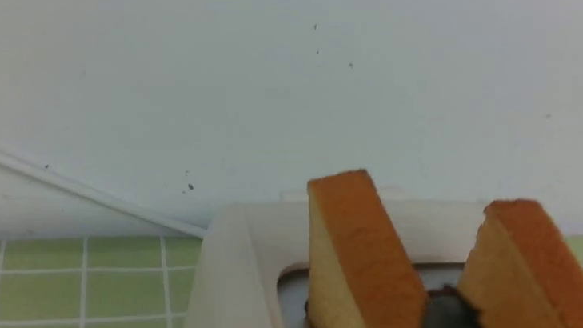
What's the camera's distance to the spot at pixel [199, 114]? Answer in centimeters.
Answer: 44.4
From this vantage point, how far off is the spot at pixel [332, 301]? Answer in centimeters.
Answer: 19.7
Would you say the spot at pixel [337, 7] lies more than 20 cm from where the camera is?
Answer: yep
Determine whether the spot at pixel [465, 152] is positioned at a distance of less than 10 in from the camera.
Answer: nope
